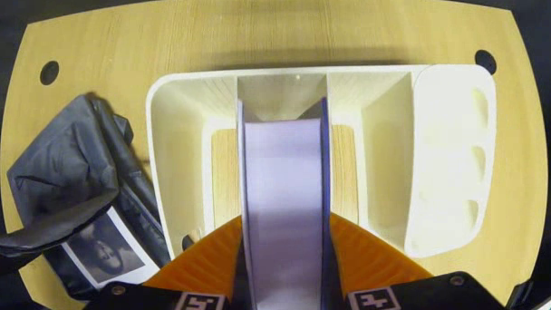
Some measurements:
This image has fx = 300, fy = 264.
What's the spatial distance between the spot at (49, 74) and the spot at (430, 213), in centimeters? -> approximately 72.6 centimetres
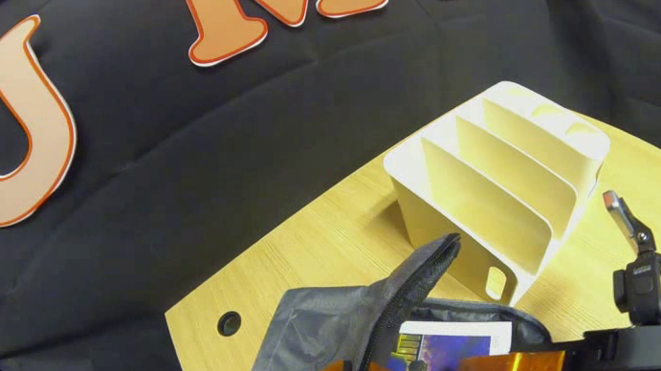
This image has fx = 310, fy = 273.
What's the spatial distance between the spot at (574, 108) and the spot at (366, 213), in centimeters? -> approximately 117.1 centimetres
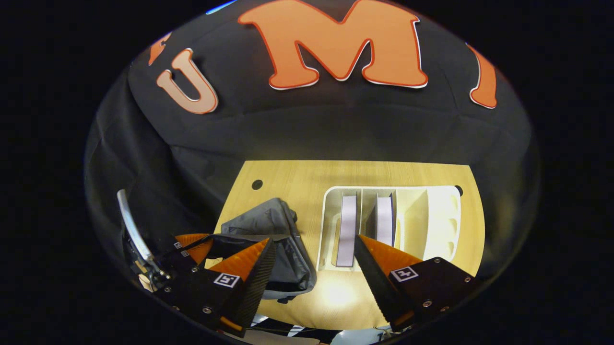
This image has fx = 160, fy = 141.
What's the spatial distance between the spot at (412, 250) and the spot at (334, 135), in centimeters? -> approximately 46.5 centimetres
